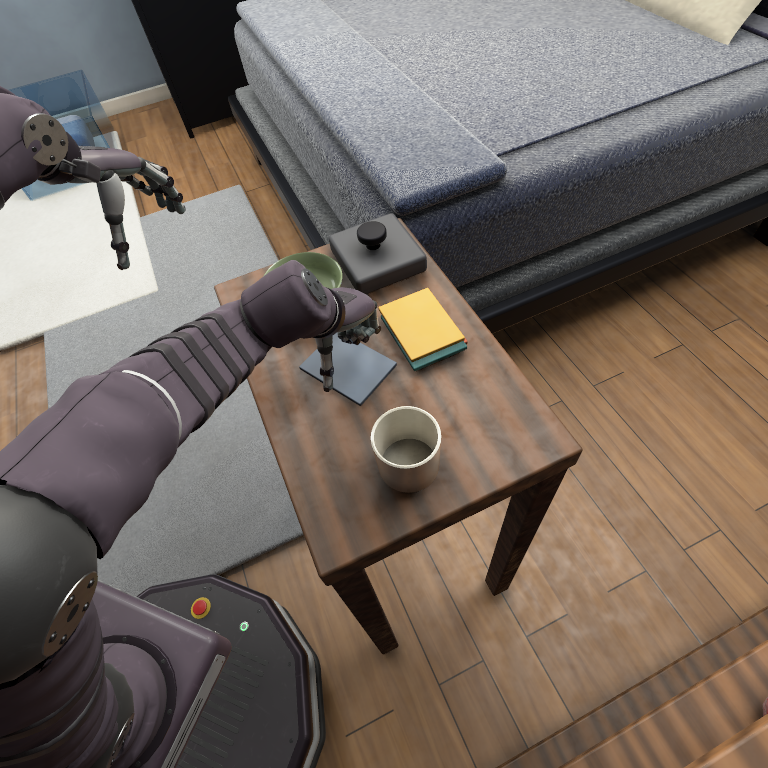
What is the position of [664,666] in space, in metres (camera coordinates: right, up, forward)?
(0.708, -0.713, 1.259)

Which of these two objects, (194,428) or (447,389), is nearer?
(194,428)

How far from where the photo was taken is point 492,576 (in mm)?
1297

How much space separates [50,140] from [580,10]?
6.919 ft

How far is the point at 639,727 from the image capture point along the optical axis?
2.671 ft

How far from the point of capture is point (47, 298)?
87.11 inches

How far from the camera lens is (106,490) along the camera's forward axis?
0.920 ft

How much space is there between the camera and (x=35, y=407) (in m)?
1.912

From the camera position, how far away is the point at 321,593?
1.432 metres

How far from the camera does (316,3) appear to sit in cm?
202.9

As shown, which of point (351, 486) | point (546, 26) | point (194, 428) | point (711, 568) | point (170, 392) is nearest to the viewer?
point (170, 392)

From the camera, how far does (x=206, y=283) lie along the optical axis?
2185 millimetres

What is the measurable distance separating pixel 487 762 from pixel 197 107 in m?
3.268

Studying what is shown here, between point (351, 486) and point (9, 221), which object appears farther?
point (9, 221)

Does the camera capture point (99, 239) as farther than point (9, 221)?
No

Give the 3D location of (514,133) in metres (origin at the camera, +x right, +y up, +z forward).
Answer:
(0.379, 0.727, 1.448)

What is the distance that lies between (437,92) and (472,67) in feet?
0.647

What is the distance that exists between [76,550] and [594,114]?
1686 millimetres

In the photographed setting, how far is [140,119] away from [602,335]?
3.075 m

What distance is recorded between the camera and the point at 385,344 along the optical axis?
0.837 metres

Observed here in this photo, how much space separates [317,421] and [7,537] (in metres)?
0.536

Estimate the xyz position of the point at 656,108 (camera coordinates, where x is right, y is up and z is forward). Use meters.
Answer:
(0.807, 0.816, 1.478)

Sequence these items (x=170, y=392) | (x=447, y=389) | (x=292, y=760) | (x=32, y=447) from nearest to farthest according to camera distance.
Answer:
(x=32, y=447)
(x=170, y=392)
(x=447, y=389)
(x=292, y=760)
